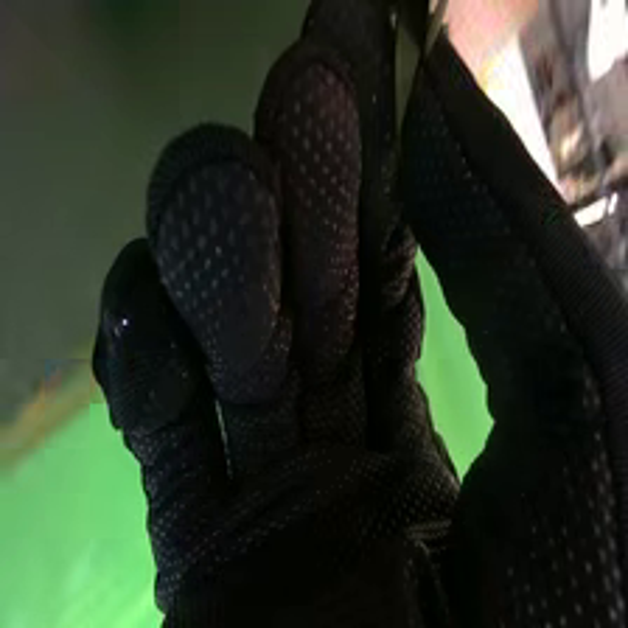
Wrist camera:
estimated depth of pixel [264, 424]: 3.2 in
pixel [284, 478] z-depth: 3.2 in
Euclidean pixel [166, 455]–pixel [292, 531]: 1.5 in
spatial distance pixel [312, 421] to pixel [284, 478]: 0.5 in
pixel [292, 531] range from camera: 3.0 in
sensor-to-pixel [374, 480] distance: 3.2 in
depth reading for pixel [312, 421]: 3.4 in
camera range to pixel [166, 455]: 3.4 in
